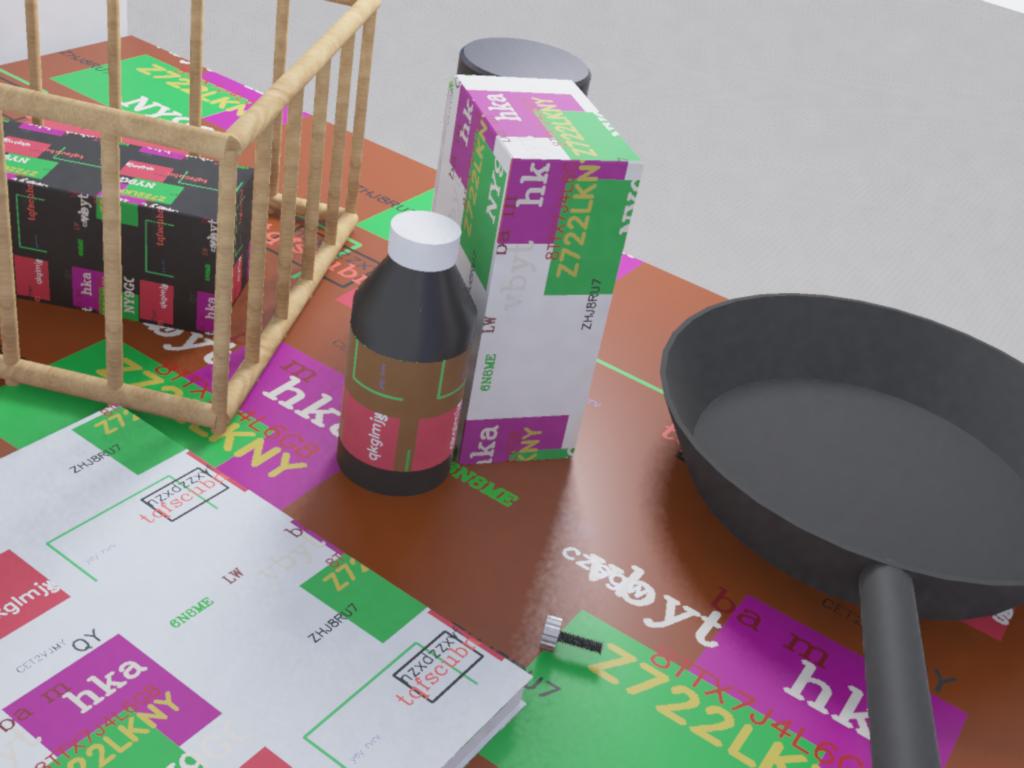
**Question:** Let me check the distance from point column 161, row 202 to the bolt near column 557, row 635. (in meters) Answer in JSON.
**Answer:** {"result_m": 0.302}

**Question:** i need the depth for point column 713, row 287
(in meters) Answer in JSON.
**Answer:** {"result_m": 2.264}

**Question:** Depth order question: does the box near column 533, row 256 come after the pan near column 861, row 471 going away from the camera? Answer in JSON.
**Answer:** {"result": false}

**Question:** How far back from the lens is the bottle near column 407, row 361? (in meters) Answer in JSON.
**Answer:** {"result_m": 0.520}

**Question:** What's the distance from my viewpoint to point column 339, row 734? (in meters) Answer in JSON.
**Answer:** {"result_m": 0.425}

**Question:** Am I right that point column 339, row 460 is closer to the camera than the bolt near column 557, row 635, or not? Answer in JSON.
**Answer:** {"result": false}

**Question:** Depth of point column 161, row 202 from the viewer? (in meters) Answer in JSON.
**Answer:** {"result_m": 0.612}

